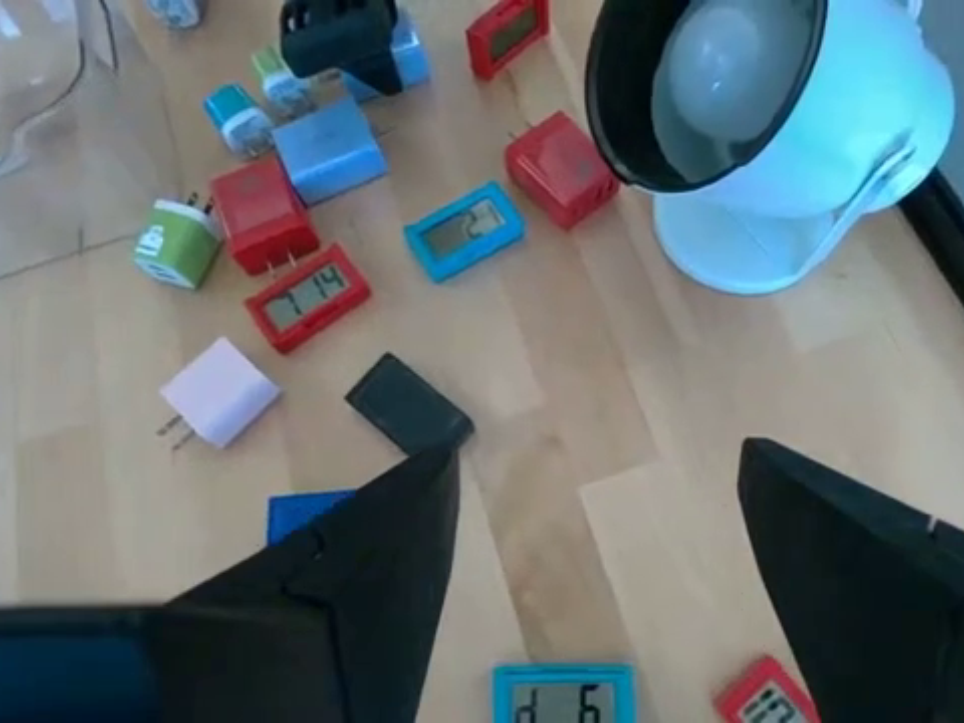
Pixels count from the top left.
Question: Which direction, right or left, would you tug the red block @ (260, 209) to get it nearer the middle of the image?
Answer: Right

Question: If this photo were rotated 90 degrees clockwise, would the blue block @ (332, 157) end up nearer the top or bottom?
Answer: Top

